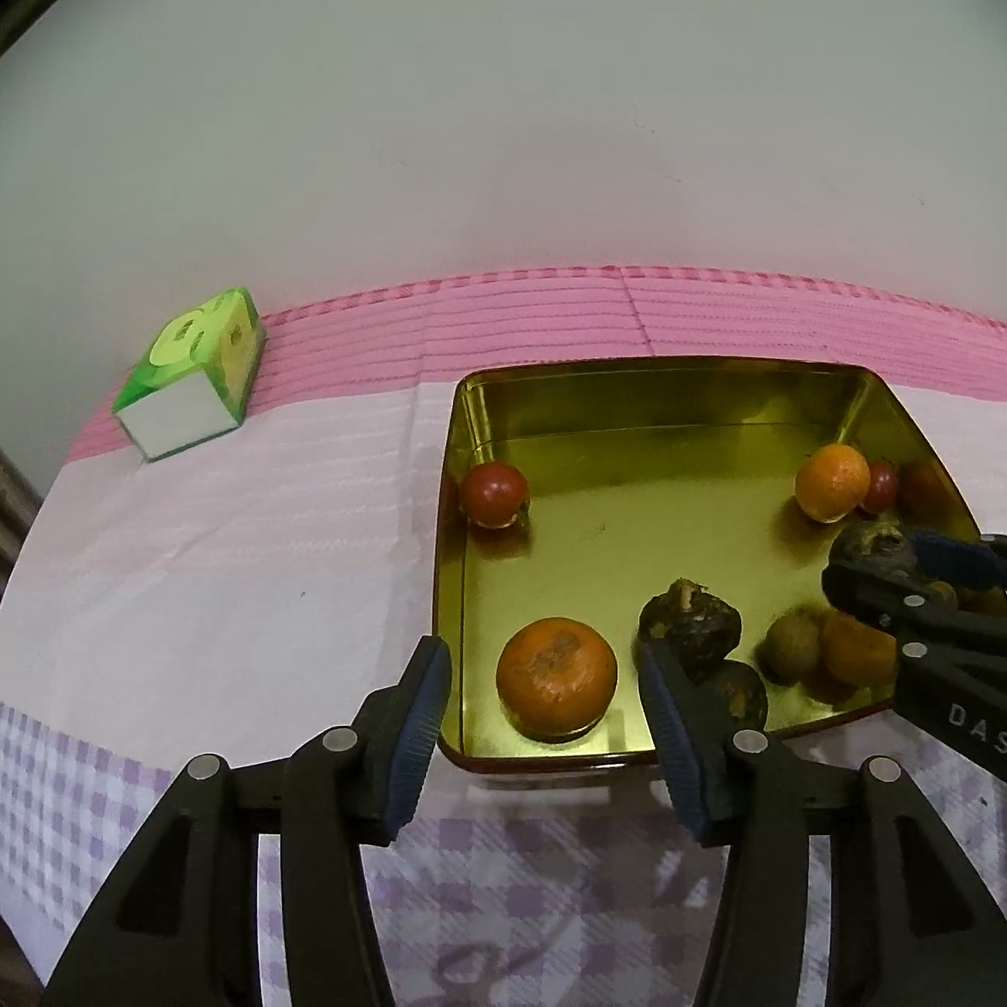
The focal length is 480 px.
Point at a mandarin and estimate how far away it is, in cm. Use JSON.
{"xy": [557, 675], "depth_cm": 14.9}
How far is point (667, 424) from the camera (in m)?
0.254
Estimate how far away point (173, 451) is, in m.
0.278
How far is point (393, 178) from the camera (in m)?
0.302
